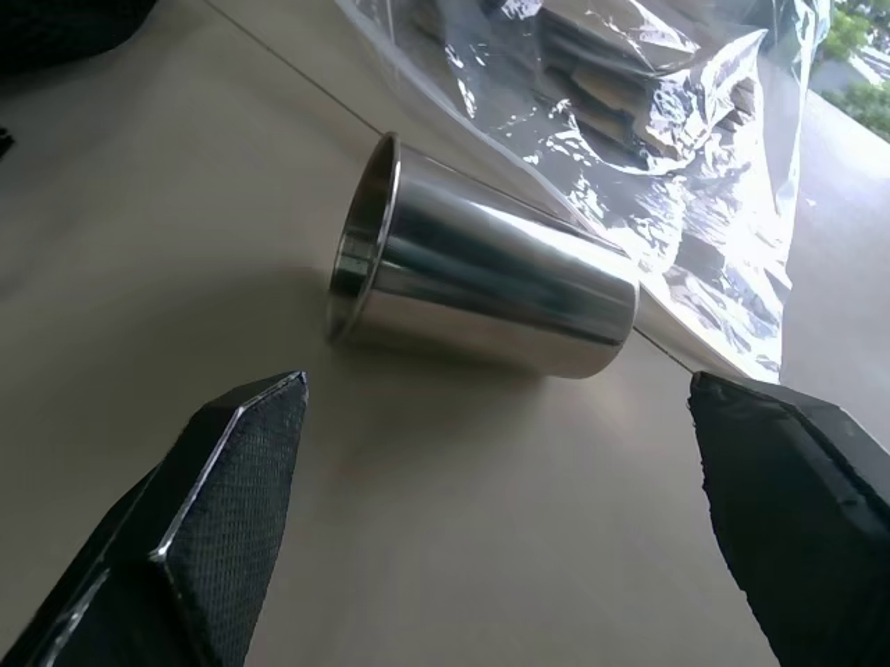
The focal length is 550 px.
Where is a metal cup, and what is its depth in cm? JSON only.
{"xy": [449, 264], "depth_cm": 13.8}
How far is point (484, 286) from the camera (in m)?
0.144
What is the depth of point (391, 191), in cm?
12.7
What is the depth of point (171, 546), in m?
0.056
